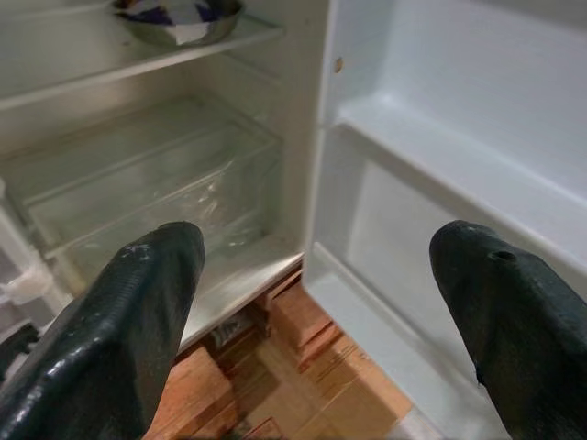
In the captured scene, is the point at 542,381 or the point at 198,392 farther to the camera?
the point at 198,392

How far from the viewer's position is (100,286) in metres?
0.064

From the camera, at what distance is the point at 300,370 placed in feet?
2.656

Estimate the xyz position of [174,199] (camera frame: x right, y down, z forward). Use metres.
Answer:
(-0.172, -0.034, 0.535)

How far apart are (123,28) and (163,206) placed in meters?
0.225

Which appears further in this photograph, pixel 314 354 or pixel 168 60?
pixel 314 354

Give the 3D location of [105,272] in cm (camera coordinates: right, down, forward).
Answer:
(-3.4, 0.9, 6.7)

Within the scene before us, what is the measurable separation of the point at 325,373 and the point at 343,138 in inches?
22.87

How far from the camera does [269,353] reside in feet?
2.761

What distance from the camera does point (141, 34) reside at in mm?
415

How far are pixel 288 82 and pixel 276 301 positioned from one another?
1.354 feet

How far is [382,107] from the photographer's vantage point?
1.347ft

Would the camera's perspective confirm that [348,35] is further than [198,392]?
No

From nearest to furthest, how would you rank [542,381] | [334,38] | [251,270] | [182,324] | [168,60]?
[542,381] < [182,324] < [334,38] < [168,60] < [251,270]

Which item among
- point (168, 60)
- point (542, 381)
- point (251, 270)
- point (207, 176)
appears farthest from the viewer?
point (251, 270)

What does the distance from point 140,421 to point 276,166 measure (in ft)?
1.872

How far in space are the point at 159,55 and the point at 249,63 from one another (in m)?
0.161

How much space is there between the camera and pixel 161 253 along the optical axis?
0.246 ft

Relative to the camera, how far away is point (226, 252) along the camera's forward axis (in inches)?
27.65

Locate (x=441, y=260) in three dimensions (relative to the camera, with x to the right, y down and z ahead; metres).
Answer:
(0.039, 0.010, 0.099)

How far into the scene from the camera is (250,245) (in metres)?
0.729

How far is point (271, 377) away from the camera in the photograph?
812 millimetres

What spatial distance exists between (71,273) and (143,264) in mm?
489
